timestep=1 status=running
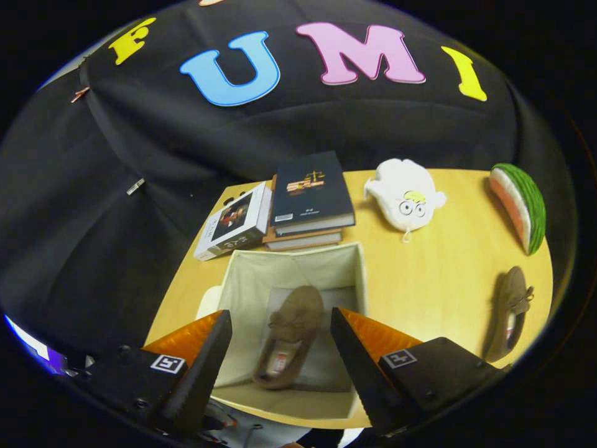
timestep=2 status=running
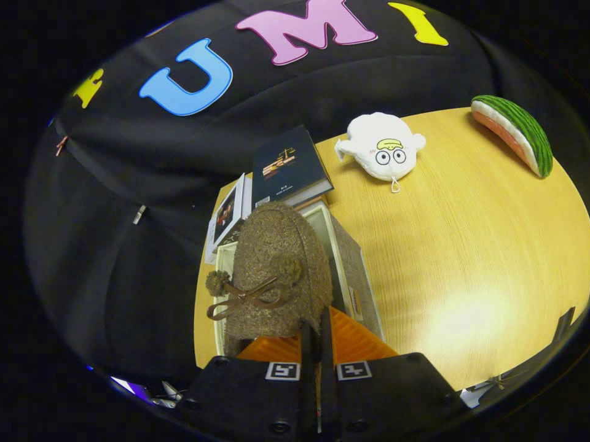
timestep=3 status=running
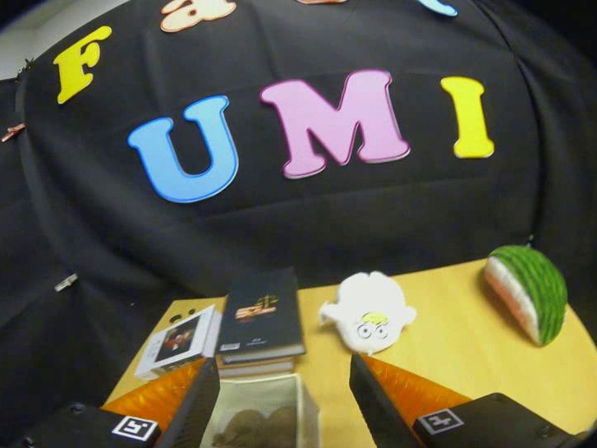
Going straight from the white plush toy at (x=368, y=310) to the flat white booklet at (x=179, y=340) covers 43 centimetres.
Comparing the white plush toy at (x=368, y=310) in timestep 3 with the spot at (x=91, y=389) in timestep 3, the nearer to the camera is the white plush toy at (x=368, y=310) in timestep 3.
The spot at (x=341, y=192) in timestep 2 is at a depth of 47 centimetres.
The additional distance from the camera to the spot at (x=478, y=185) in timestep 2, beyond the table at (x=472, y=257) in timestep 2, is 5 centimetres.
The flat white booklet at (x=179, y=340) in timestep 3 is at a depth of 52 centimetres.
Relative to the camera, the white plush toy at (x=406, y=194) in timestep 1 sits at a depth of 39 centimetres.
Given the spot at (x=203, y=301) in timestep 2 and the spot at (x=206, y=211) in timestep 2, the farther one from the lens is the spot at (x=206, y=211) in timestep 2.
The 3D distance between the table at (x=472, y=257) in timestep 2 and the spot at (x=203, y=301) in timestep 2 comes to 70 centimetres.
